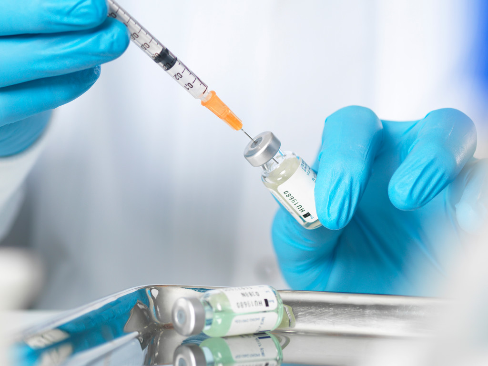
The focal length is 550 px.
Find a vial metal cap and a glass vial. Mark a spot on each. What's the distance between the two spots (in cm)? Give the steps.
Vial metal cap: at (262, 148), depth ≈ 20.8 cm
Glass vial: at (229, 311), depth ≈ 16.6 cm
Gap across the image ≈ 5.3 cm
Depth gap = 20.8 − 16.6 = 4.2 cm
Total distance = √(gap across the image² + depth gap²) = √(5.3² + 4.2²) = 6.8 cm
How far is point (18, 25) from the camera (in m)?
0.196
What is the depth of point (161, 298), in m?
0.184
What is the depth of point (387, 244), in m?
0.266
